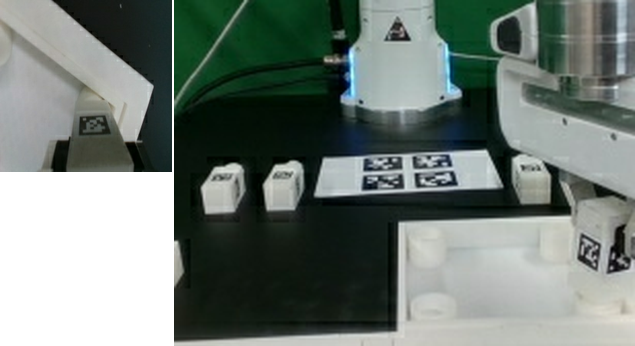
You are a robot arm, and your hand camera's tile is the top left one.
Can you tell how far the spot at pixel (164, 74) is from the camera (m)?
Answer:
0.149 m.
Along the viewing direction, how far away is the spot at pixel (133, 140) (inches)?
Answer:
5.1 in.
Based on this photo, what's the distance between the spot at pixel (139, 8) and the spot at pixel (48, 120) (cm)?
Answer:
13.0 cm.
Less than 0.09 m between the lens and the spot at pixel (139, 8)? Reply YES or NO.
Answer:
NO.
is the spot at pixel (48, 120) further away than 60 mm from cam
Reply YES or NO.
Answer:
YES.
